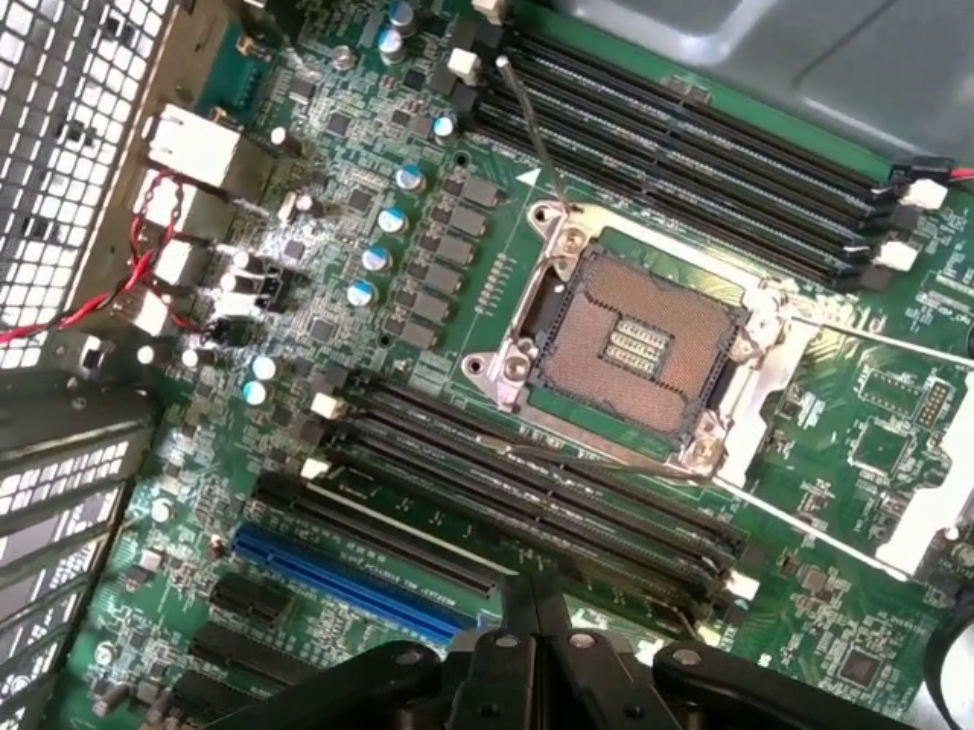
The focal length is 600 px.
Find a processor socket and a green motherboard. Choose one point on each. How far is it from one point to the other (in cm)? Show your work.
Processor socket: at (636, 342), depth: about 20.5 cm
Green motherboard: at (860, 418), depth: about 20.5 cm
Offset across the image: about 8.2 cm
Depth offset = 20.5 - 20.5 = 0.0 cm
Total distance = sqrt(offset across the image^2 + depth offset^2) = sqrt(8.2^2 + 0.0^2) = 8.2 cm
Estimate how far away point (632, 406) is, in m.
0.20
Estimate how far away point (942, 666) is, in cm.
17.1
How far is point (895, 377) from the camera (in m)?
0.20
